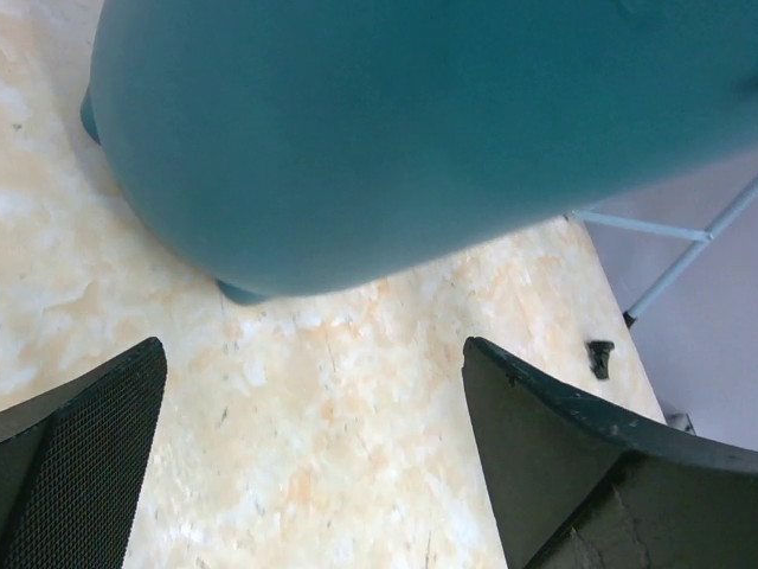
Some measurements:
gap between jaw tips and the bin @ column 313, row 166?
Approximately 64 millimeters
